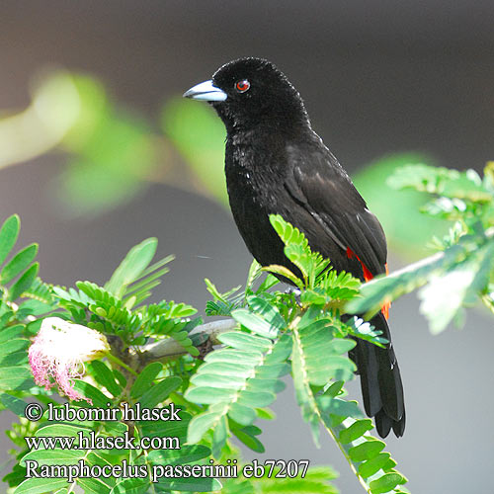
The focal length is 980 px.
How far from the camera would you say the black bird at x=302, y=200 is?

0.359 meters

